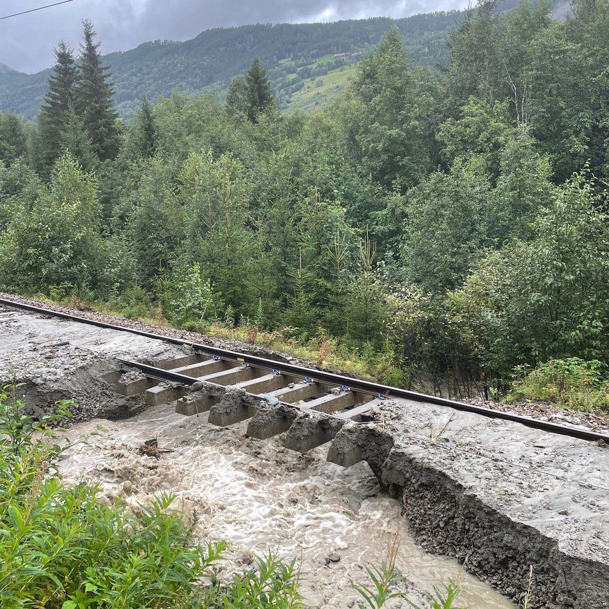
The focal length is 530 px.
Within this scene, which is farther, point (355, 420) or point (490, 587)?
point (355, 420)

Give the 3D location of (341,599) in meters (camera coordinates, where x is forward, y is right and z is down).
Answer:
(3.78, 0.26, 2.11)

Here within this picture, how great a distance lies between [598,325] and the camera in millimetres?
9391

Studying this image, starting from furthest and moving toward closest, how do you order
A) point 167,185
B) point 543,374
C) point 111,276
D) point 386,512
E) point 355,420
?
point 167,185 → point 111,276 → point 543,374 → point 355,420 → point 386,512

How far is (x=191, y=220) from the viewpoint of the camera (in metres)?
22.7

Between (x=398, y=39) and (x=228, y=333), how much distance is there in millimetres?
37907

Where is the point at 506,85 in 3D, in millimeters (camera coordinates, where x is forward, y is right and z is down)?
(35466, 13188, -14268)

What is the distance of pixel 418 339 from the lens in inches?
520

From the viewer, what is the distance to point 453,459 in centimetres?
484

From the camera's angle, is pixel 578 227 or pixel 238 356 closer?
pixel 238 356

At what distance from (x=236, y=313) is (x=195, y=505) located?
12.9m

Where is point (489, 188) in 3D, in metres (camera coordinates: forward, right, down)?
(24.61, 8.40, -5.27)

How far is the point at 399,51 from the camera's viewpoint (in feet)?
132

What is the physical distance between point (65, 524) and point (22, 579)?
428 millimetres

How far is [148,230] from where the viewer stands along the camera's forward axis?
90.4 ft

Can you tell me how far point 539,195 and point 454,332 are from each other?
45.5 ft

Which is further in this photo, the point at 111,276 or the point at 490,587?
the point at 111,276

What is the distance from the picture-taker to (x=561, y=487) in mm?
4347

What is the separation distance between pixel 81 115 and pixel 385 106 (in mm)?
26859

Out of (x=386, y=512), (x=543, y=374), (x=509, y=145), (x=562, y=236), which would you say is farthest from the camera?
(x=509, y=145)

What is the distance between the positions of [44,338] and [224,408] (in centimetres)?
462

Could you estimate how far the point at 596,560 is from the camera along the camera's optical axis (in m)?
3.44

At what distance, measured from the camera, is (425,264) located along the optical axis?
21.5 metres
